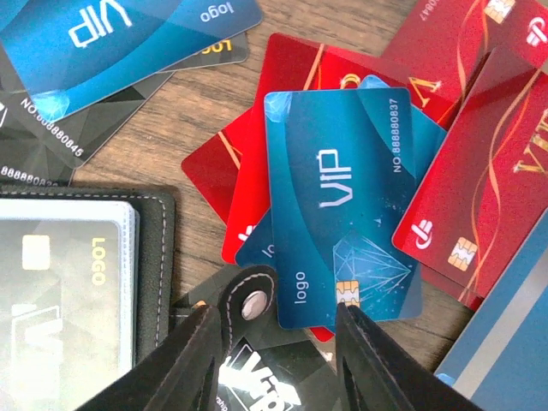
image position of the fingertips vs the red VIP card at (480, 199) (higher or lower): lower
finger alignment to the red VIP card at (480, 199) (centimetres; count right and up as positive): (7.7, 2.1)
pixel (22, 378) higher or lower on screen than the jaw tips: lower
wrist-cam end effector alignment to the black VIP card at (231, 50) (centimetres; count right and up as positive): (-1.7, 7.1)
